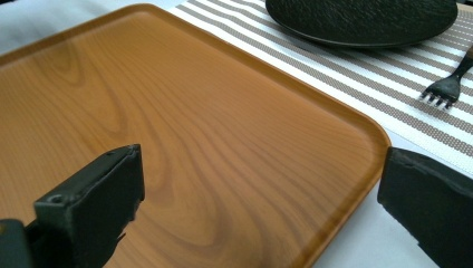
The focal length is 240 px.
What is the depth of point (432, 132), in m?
0.19
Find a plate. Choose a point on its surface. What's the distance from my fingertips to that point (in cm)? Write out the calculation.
Where the fingertips would meet: at (255, 148), depth: about 11.2 cm
Plate: at (362, 19), depth: about 28.9 cm
Ahead = object depth - fingertip depth = 28.9 - 11.2 = 17.7 cm
Right of the fingertips: about 14.2 cm
Down from the fingertips: about -14.4 cm
Straight-line distance = sqrt(ahead^2 + right^2 + down^2) = sqrt(17.7^2 + 14.2^2 + (-14.4)^2) = 26.9 cm
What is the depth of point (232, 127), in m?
0.20
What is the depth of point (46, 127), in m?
0.22
